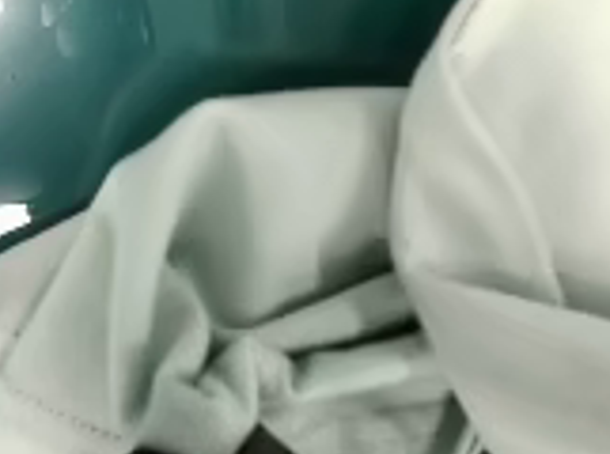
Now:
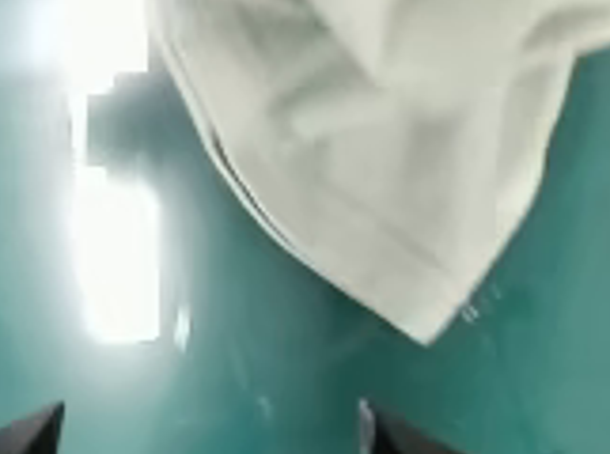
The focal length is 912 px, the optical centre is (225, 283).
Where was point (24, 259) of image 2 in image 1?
out of view
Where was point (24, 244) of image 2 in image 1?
out of view
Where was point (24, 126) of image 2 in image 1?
out of view
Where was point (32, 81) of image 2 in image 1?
out of view
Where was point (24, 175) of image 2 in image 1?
out of view
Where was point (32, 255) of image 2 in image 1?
out of view
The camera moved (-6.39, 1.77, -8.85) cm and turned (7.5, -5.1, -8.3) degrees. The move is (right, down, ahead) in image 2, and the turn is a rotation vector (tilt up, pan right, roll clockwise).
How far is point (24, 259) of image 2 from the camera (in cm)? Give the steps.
Same point in image 1: out of view, so can't triangulate
Estimated depth ≈ 26.7 cm
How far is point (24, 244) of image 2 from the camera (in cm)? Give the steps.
Same point in image 1: out of view, so can't triangulate
Estimated depth ≈ 26.6 cm
